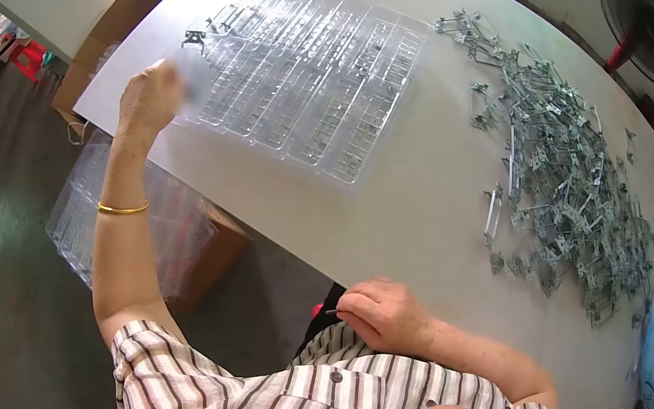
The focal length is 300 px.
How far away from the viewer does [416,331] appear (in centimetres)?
34.6

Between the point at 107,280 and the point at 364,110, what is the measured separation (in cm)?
40.4

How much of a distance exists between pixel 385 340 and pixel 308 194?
0.780 feet

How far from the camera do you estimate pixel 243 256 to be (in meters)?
1.170

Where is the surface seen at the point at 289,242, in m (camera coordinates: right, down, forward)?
(-0.057, 0.058, 0.449)

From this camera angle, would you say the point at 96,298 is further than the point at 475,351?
No

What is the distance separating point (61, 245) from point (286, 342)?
0.888m

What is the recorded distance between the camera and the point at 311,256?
44.1cm

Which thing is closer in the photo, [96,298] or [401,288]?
[96,298]

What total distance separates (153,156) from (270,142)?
25.6 cm

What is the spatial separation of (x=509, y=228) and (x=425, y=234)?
0.517 ft

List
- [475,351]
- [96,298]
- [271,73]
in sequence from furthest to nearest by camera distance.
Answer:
[271,73] > [475,351] > [96,298]

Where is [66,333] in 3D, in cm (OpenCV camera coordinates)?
(-141.5, 69.0, 105.3)

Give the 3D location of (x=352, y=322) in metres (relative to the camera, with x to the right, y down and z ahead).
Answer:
(0.036, 0.148, 0.360)

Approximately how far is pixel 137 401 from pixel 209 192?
0.358 metres

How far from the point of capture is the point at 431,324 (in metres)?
0.358

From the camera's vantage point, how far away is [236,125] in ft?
1.393

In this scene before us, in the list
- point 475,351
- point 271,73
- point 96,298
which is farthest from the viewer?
point 271,73

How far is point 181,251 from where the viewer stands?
589 mm

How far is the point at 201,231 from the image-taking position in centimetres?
68.0

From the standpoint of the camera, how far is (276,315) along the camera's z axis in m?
1.113

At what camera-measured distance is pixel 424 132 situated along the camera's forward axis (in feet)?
1.528
